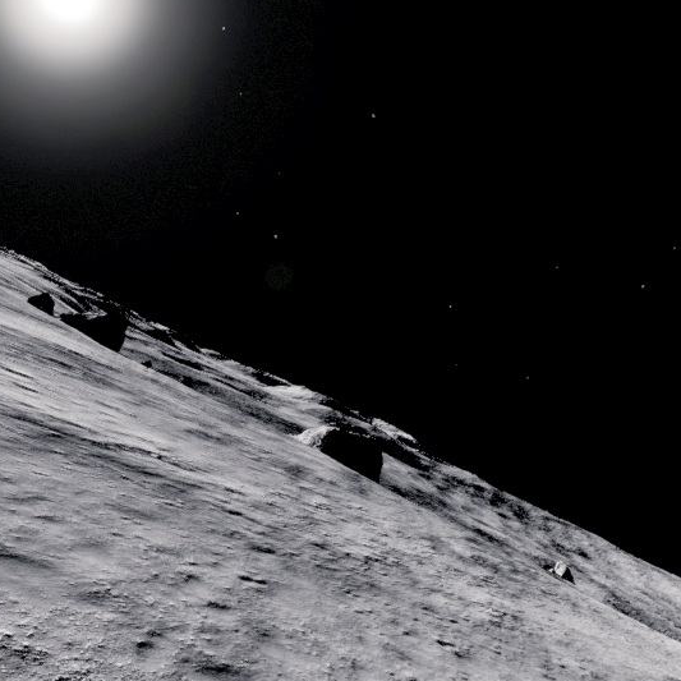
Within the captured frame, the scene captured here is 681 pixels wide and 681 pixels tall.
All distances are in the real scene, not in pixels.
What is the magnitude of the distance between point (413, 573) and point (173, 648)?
14.7 m

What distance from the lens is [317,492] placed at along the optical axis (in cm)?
2770

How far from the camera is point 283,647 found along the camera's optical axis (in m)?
8.11

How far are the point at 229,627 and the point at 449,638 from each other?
8457 millimetres

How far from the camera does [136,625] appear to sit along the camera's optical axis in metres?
6.72

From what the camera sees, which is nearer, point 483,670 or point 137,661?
point 137,661

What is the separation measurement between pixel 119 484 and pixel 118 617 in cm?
667

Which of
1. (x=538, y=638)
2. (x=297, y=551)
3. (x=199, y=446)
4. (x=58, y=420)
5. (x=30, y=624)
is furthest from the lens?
(x=199, y=446)

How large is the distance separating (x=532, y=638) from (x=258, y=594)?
552 inches

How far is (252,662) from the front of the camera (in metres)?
7.20

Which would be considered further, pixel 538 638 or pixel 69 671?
pixel 538 638

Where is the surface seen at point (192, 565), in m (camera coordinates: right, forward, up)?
(-3.60, 9.68, -5.51)

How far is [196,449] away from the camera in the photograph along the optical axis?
917 inches

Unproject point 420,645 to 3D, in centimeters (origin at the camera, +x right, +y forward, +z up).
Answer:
(226, 1127, -868)

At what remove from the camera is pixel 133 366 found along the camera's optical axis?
49724 millimetres

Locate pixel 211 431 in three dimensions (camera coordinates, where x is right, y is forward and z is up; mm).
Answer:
(-10262, 32045, -7385)

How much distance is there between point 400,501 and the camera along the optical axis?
42.4 meters

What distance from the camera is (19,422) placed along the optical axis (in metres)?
13.9

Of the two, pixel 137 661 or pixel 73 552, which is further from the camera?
pixel 73 552

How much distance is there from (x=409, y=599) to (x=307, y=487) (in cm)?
1403

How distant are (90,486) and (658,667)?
29227mm

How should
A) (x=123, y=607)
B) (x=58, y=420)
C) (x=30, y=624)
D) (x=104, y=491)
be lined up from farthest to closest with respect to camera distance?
1. (x=58, y=420)
2. (x=104, y=491)
3. (x=123, y=607)
4. (x=30, y=624)

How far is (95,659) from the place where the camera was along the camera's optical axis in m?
5.64
